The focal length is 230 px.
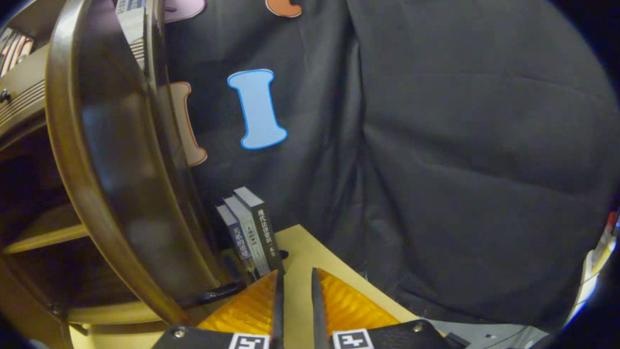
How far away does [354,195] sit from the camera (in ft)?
3.13

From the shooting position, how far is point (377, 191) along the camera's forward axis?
3.046ft

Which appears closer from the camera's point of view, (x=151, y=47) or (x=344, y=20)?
(x=151, y=47)

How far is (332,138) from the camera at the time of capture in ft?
2.76

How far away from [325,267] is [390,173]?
460 millimetres

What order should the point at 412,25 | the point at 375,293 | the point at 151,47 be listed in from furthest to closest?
1. the point at 412,25
2. the point at 375,293
3. the point at 151,47

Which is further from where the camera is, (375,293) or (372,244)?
(372,244)

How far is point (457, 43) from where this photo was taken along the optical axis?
46.5 cm

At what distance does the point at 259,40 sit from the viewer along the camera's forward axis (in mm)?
661

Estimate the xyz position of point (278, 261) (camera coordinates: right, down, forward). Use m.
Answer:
(-0.077, 0.251, 0.539)

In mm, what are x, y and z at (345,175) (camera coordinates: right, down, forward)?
(141, 6, 894)

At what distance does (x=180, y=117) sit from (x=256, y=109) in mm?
252

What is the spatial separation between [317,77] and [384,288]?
3.722 ft

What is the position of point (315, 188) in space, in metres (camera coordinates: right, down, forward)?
(0.022, 0.061, 0.859)

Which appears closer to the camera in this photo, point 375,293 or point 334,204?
point 375,293

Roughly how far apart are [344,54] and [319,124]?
0.36 meters

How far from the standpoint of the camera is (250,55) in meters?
0.66

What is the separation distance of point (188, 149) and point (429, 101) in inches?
29.96

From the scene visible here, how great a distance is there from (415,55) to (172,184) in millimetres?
791

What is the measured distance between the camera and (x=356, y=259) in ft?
3.45

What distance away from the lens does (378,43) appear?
2.304 feet

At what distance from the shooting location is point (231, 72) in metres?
0.64

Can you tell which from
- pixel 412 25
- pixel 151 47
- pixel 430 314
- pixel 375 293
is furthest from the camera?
pixel 430 314
